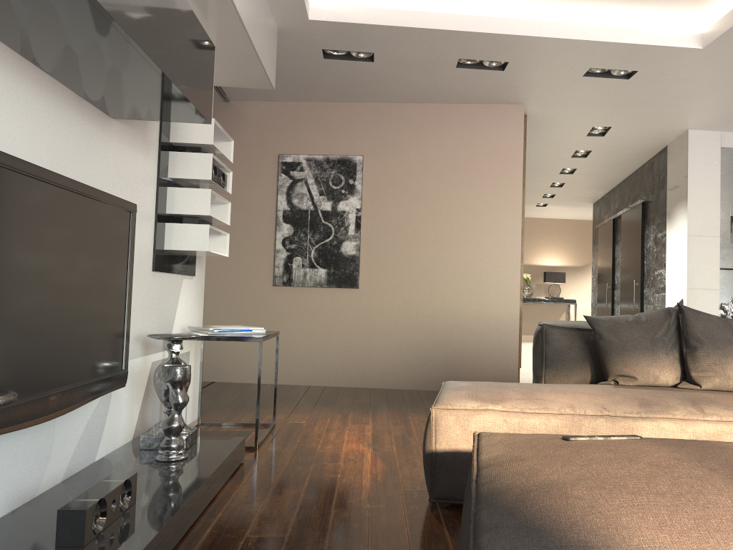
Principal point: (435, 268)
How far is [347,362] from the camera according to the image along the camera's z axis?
547 centimetres

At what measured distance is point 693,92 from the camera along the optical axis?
16.5ft

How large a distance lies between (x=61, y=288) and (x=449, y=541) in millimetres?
1427

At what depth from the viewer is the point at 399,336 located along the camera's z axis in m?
5.45

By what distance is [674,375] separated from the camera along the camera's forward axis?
2790 millimetres

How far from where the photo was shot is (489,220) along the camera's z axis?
5452mm

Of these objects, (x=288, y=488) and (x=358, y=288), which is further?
(x=358, y=288)

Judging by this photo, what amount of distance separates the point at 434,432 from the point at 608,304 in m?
7.27

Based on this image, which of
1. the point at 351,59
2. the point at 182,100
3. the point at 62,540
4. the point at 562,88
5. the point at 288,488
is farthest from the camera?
the point at 562,88

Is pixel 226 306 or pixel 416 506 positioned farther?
pixel 226 306

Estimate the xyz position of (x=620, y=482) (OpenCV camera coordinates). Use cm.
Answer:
(36, 42, 124)

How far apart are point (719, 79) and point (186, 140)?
3823mm

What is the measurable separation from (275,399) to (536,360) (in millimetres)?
1613

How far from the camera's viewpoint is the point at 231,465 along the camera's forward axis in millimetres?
2666

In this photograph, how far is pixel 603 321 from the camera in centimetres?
290

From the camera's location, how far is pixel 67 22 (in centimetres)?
161

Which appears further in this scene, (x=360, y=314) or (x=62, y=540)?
(x=360, y=314)

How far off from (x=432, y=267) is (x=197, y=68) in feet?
10.9

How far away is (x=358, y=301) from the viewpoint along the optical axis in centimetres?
549

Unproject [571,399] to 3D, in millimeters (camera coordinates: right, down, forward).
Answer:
(527, 507, 2448)

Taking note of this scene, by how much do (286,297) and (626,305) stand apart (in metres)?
4.58

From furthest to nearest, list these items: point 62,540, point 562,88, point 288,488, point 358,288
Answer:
1. point 358,288
2. point 562,88
3. point 288,488
4. point 62,540

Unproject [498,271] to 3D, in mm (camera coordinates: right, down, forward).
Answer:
(541, 20, 5426)
